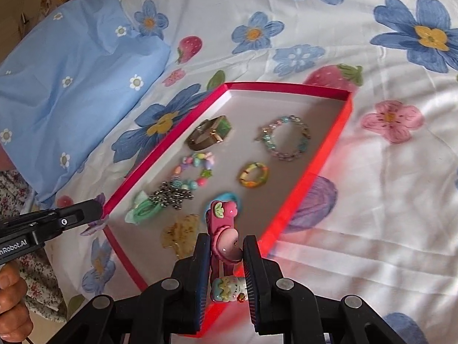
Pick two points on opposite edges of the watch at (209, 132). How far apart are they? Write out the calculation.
Real span ≈ 6.8 cm
Edges: (186, 142), (230, 124)
Span in pixels = √((230 - 186)² + (142 - 124)²) = 48 px
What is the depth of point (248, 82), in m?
0.322
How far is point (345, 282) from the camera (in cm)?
13.3
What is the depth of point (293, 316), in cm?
6.3
